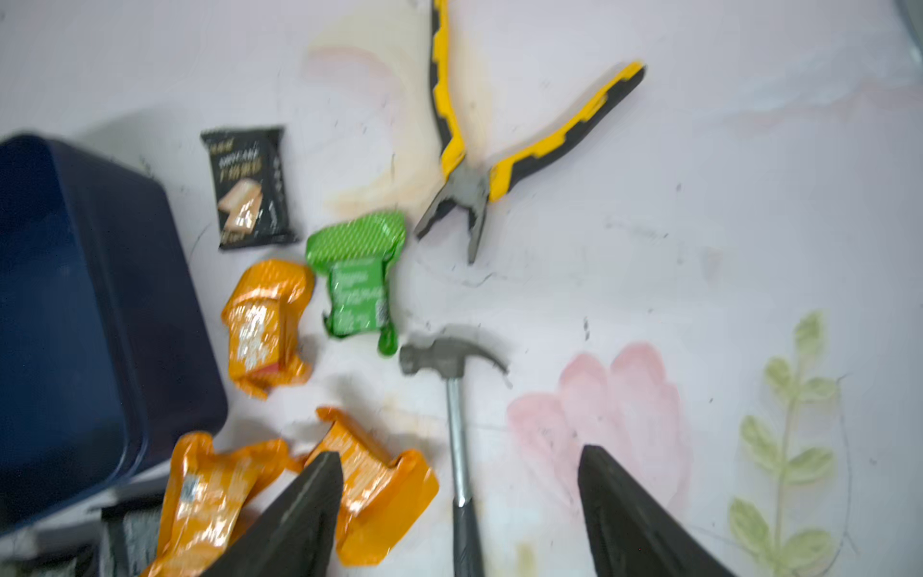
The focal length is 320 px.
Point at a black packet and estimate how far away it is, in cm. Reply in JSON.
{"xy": [242, 149], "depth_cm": 21.7}
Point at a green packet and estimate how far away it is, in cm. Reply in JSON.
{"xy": [351, 251], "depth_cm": 21.3}
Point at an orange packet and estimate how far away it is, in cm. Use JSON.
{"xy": [261, 315], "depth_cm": 20.0}
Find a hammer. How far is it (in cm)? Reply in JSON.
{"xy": [443, 357], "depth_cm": 19.2}
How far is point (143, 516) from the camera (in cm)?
19.6
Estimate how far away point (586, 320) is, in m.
0.203
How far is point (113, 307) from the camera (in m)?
0.169
